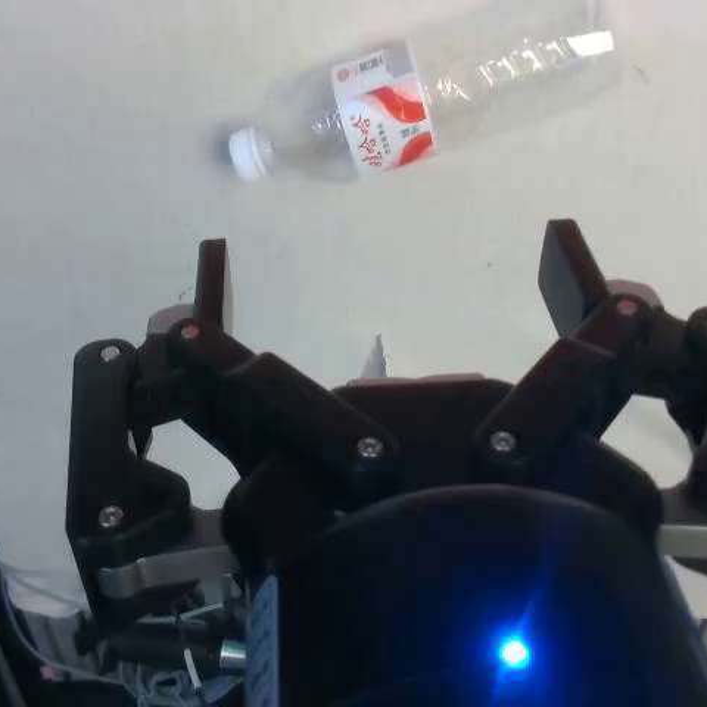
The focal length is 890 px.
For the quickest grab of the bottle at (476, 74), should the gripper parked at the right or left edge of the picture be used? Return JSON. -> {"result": "right"}
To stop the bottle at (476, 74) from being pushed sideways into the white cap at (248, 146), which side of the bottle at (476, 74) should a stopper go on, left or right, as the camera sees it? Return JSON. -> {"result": "left"}
